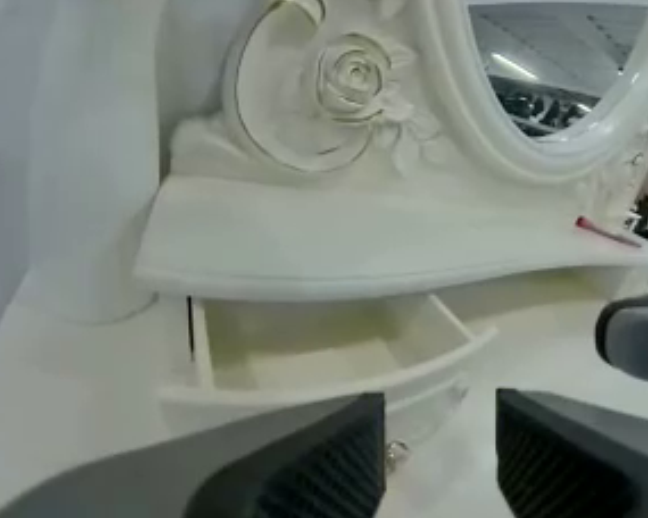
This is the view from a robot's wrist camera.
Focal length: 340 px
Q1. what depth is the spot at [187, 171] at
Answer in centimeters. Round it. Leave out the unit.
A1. 26

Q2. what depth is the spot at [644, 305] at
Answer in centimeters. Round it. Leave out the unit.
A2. 8

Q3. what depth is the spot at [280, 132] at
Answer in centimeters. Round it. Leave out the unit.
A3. 26

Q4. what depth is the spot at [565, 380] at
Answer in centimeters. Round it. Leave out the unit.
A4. 26

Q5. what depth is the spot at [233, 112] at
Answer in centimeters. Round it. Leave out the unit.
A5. 24

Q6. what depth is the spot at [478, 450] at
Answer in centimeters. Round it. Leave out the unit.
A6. 20

